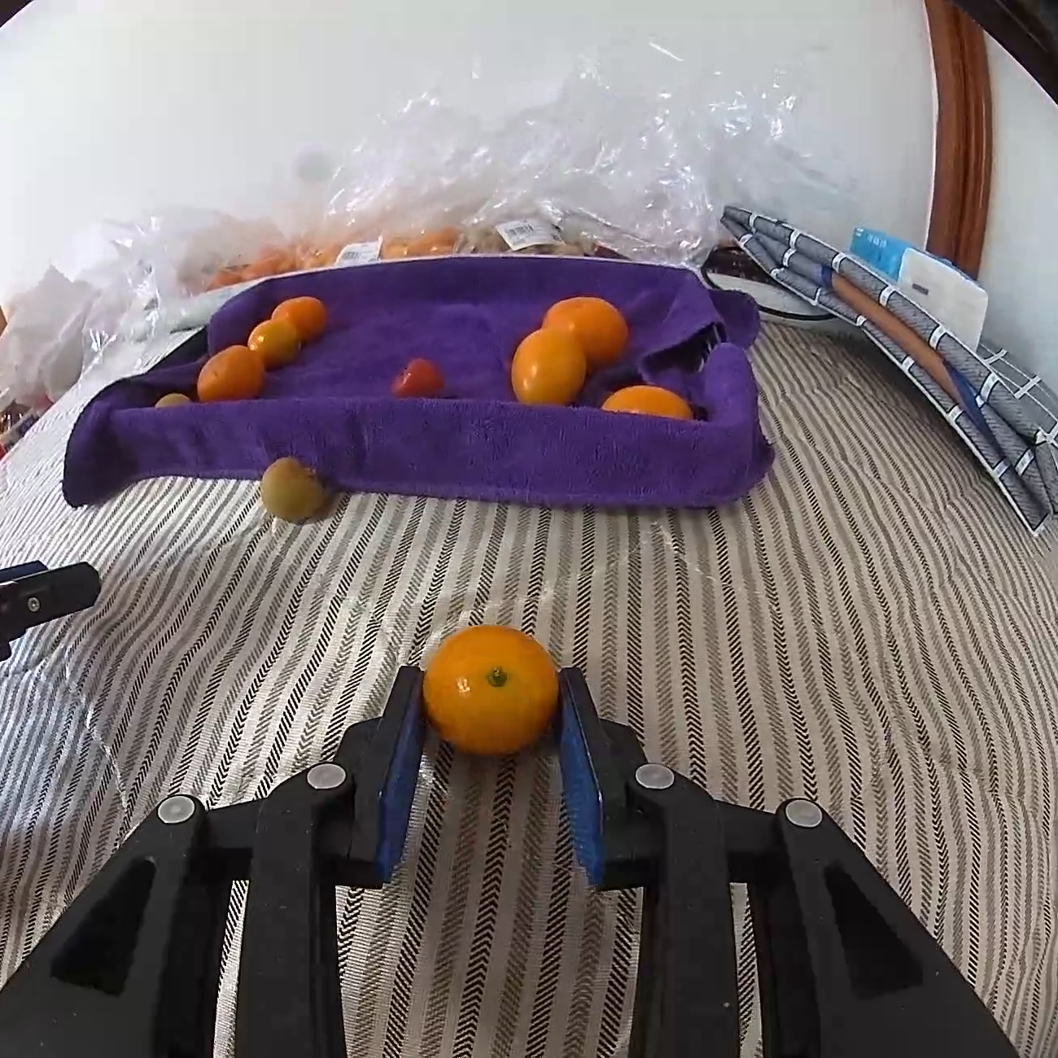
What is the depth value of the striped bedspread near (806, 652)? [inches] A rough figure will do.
I'd say 5 inches.
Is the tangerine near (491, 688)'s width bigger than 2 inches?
No
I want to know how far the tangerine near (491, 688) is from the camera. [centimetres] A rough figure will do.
Somewhere near 10 centimetres.
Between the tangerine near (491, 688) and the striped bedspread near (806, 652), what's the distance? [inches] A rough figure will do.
About 4 inches, straight-line.
